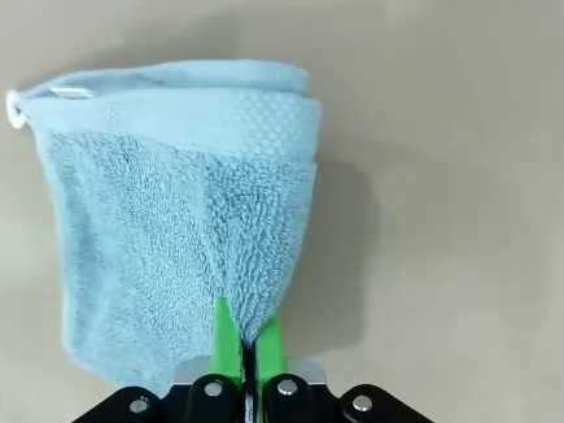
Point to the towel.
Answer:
(164, 205)

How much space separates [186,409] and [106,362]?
0.156m

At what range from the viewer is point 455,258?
0.709 feet

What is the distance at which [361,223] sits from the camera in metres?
0.222

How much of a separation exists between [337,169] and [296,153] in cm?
7.9

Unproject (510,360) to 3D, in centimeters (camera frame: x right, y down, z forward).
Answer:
(12.5, 7.9, 22.6)

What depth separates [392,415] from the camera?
0.315 feet

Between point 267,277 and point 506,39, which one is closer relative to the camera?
point 267,277

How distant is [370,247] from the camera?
0.736 feet

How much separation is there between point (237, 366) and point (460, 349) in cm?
15.7

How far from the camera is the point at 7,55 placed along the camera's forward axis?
0.233 m

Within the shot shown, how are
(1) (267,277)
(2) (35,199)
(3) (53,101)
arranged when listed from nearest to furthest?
(1) (267,277) < (3) (53,101) < (2) (35,199)

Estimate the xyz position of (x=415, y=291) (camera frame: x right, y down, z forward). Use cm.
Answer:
(6.7, 3.9, 22.6)

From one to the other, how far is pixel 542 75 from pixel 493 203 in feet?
0.204

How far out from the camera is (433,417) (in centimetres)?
24.9

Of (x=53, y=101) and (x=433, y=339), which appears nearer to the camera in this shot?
(x=53, y=101)

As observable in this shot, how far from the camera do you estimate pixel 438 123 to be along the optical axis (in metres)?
0.198

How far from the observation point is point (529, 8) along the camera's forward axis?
17.1 centimetres
